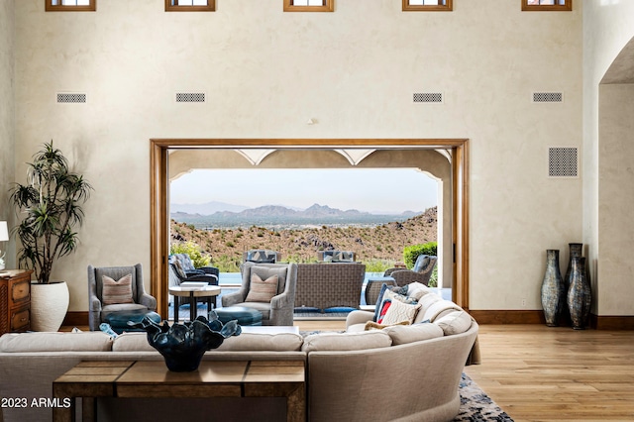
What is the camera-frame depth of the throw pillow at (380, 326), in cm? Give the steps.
Opposite edges: (364, 327), (410, 323)
Physical size across the view ≈ 35.1 cm
Size in the image = √((410 − 364)² + (327 − 323)²) = 46 px
Focal length ≈ 610 px
Depth = focal length × physical size / size in the image = 610 × 35.1 / 46 = 465.5 cm
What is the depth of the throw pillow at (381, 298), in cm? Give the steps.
Opposite edges: (395, 285), (372, 320)
Physical size across the view ≈ 40.1 cm
Size in the image = √((395 − 372)² + (320 − 285)²) = 42 px
Depth = focal length × physical size / size in the image = 610 × 40.1 / 42 = 582.4 cm
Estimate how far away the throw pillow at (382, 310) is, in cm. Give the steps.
Opposite edges: (388, 299), (376, 322)
Physical size across the view ≈ 24.2 cm
Size in the image = √((388 − 376)² + (322 − 299)²) = 26 px
Depth = focal length × physical size / size in the image = 610 × 24.2 / 26 = 567.8 cm
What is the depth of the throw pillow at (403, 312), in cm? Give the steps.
Opposite edges: (380, 324), (420, 305)
Physical size across the view ≈ 37.6 cm
Size in the image = √((420 − 380)² + (324 − 305)²) = 44 px
Depth = focal length × physical size / size in the image = 610 × 37.6 / 44 = 521.3 cm
